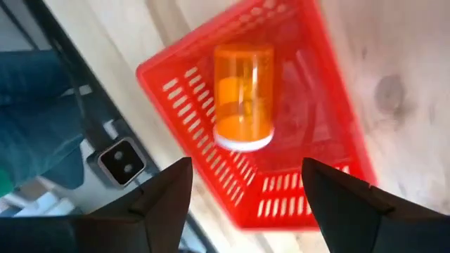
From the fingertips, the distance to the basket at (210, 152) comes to 3.0 in.
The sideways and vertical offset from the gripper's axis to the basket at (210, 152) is 1.0 in to the left and 1.1 in down.
